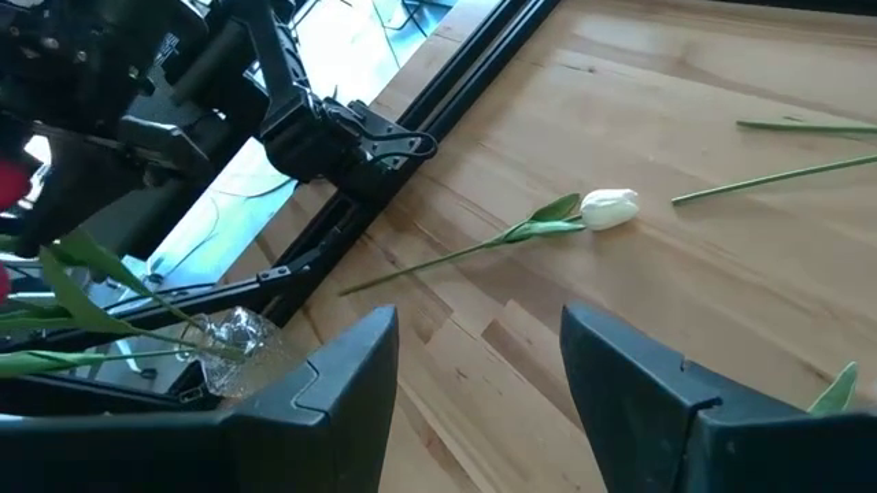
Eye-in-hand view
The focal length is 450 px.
Prompt: Seen from the camera, does reaching the green stem near (784, 175) from its left put the hand between the white tulip near (610, 207) and the green stem near (784, 175)?
Response: yes

Prompt: Of the two sideways gaps around the white tulip near (610, 207), is the gap to the left border the smaller one?
Response: no

Prompt: Would the centre of the photo get closer to the green stem near (784, 175) if the green stem near (784, 175) were nudged slightly leftward?
Response: yes

